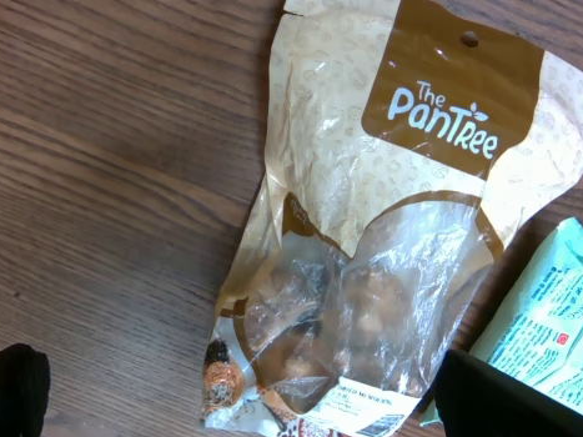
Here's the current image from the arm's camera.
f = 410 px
- How do I reposition the tool tip sideways and up or down so it's aimed at the brown snack bag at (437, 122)? (in cm) Format: JSON Count left and down as positive.
- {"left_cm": -8.1, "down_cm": -3.9}
- What side-to-side motion aligns the claw with the green packet? (in cm) Format: JSON Count left as positive.
- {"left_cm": -15.2}
- How should I move, left or right, to get my gripper in line with the white barcode label at (365, 411)? Format: JSON
- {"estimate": "right"}
- Please tell me how far I should go up or down in the gripper's own frame to center on the white barcode label at (365, 411). (in cm) Format: JSON Count down as positive.
- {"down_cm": 8.8}
- Robot, how far forward along the gripper's pointing direction is the green packet from your fingertips? (in cm) Format: JSON
- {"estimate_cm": 7.6}
